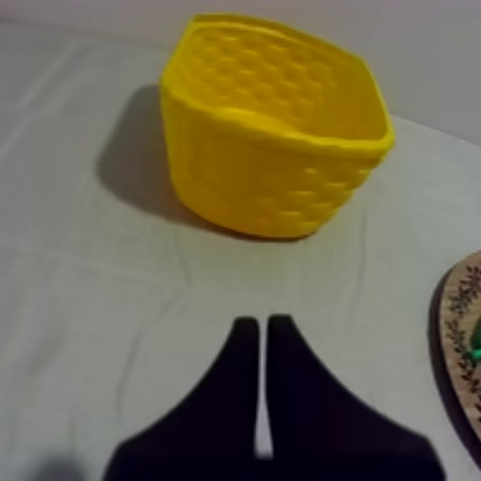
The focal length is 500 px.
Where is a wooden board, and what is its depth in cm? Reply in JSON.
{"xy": [461, 371], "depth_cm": 36.4}
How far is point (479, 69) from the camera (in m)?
0.643
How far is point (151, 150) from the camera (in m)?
0.496
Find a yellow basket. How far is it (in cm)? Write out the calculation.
Position in the image: (261, 181)
Edges: (160, 92), (371, 171)
Size in pixels = √((371 - 160)² + (171 - 92)²) = 225 px
Physical size ≈ 17.6 cm
Distance = focal length × physical size / size in pixels = 500 × 17.6 / 225 = 39.1 cm
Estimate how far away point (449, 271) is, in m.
0.477
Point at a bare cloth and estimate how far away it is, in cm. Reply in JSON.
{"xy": [19, 256], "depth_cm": 35.4}
